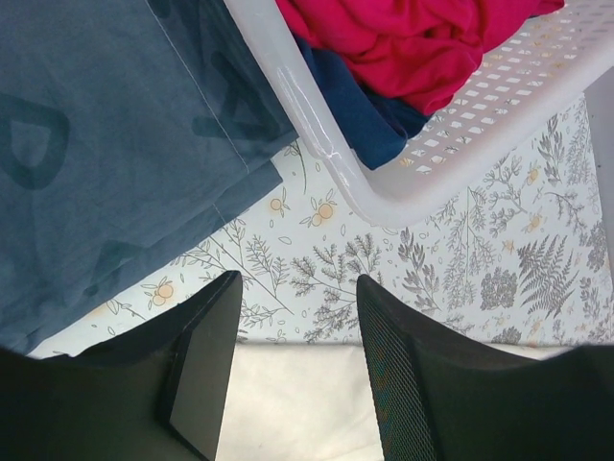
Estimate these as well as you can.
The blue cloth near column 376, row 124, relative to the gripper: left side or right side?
Right.
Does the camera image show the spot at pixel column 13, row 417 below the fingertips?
Yes.
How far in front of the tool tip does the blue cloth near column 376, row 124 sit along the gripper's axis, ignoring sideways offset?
3.5 inches.
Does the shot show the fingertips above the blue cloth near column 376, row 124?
No.
